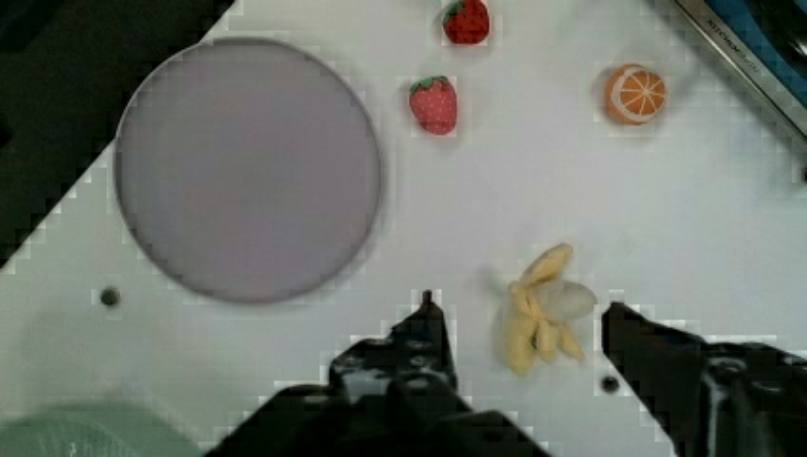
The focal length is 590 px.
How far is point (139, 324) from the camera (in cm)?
57.6
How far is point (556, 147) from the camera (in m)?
0.590
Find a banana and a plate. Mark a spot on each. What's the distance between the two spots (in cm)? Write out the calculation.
Banana: at (543, 309), depth ≈ 57.9 cm
Plate: at (248, 172), depth ≈ 56.7 cm
Offset across the image ≈ 31.7 cm
Depth offset = 57.9 - 56.7 = 1.2 cm
Distance = √(offset across the image² + depth offset²) = √(31.7² + 1.2²) = 31.7 cm
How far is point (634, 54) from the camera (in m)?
0.597
